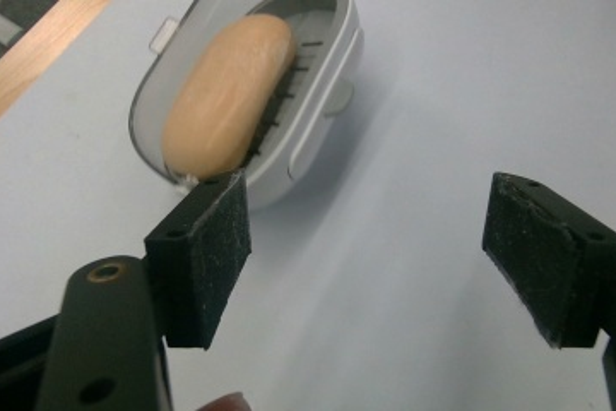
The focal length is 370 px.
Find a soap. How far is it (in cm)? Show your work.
Pixel: (243, 62)
Endpoints: (188, 76), (262, 112)
Apparent size = sqrt((262 - 188)**2 + (112 - 76)**2) = 82 px
Real size ~ 3.8 cm
Depth = focal length * real size / apparent size = 370 * 3.8 / 82 = 17.1 cm
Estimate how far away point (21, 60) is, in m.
0.28
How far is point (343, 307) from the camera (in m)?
0.19
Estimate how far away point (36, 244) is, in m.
0.21
